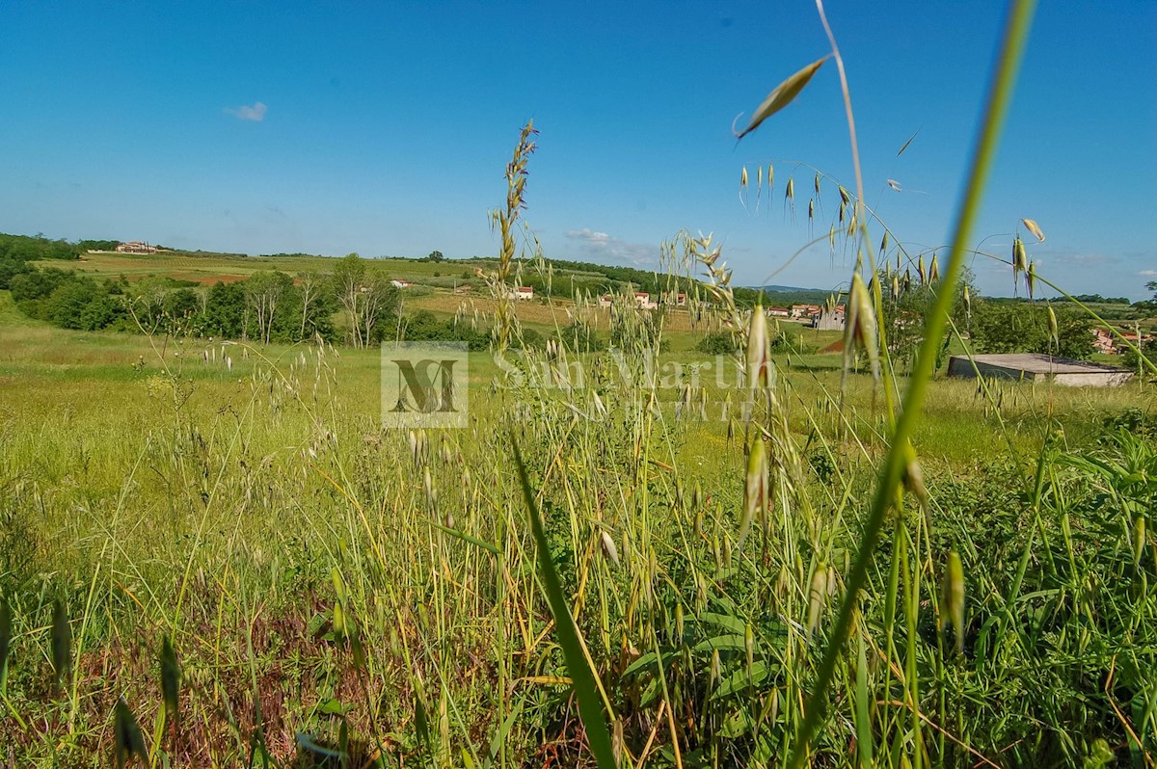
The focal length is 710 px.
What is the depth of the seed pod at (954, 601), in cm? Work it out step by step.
Edge pixels: (955, 550), (955, 647)
Physical size ≈ 2.5 cm
Size in the image = 647 - 550 = 97 px
Distance from the camera = focal length × physical size / size in the image = 710 × 2.5 / 97 = 18.3 cm
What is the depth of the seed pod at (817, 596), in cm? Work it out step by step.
Edge pixels: (820, 565), (814, 631)
Physical size ≈ 2.2 cm
Size in the image = √((820 - 814)² + (631 - 565)²) = 66 px
Distance from the camera = focal length × physical size / size in the image = 710 × 2.2 / 66 = 23.7 cm
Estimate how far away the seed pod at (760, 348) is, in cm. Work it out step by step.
Edge pixels: (758, 305), (758, 388)
Physical size ≈ 2.1 cm
Size in the image = 388 - 305 = 83 px
Distance from the camera = focal length × physical size / size in the image = 710 × 2.1 / 83 = 18.0 cm
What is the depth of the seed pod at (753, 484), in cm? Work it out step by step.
Edge pixels: (756, 435), (743, 548)
Physical size ≈ 3.1 cm
Size in the image = √((756 - 743)² + (548 - 435)²) = 114 px
Distance from the camera = focal length × physical size / size in the image = 710 × 3.1 / 114 = 19.3 cm
